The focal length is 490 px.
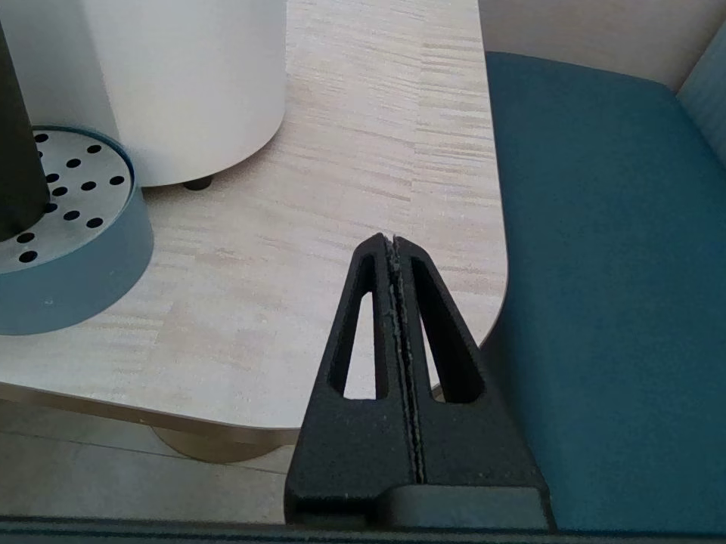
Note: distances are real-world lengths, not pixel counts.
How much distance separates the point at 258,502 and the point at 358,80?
0.839m

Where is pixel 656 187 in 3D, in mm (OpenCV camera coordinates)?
(527, -153, 895)

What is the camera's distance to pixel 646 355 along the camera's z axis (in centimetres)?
64.6

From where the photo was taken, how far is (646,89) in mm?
1133

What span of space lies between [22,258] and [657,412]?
656mm

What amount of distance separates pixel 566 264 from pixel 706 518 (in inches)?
13.92

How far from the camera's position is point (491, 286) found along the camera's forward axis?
314 millimetres

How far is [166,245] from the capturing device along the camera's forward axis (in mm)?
304

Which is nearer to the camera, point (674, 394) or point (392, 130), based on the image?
point (392, 130)

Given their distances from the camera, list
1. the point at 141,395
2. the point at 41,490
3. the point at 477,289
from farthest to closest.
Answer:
the point at 41,490, the point at 477,289, the point at 141,395

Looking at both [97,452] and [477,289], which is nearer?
[477,289]

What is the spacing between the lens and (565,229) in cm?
79.2

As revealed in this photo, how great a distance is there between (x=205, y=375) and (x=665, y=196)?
2.958 ft

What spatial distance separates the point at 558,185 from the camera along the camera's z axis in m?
0.867

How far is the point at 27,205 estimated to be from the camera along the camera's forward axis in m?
0.235

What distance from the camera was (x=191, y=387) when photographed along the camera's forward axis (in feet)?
0.805

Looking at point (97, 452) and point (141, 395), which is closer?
point (141, 395)

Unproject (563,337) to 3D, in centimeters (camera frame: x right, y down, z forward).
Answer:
(26.1, 8.6, 64.8)

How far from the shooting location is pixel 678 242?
2.628 feet

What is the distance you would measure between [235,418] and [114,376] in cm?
6.7

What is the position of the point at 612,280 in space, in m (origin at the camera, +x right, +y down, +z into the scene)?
(0.366, 0.013, 0.729)

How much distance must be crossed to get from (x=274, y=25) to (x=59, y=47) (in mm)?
133

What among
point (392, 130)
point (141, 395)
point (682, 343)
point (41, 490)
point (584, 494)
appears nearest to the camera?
point (141, 395)
